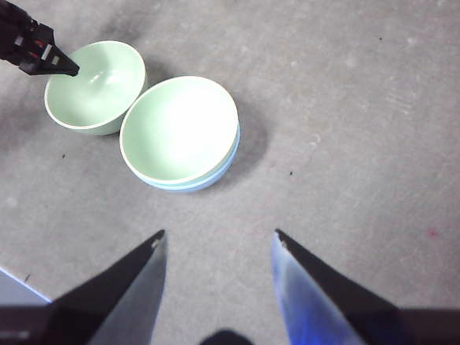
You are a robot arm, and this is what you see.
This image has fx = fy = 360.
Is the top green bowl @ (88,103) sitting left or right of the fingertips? left
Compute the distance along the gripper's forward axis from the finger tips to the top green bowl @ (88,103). approx. 0.383 meters
